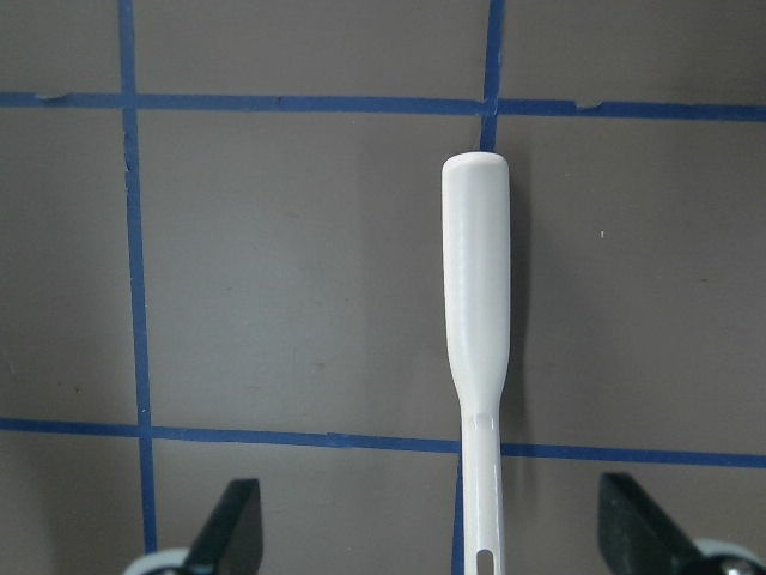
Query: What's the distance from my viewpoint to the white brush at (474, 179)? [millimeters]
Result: 314 mm
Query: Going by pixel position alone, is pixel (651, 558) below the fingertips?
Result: Yes
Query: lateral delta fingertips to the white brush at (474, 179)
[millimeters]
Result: 38 mm to the right
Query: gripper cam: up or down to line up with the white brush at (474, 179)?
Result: Up
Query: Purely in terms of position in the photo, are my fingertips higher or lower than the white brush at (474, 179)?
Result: Lower
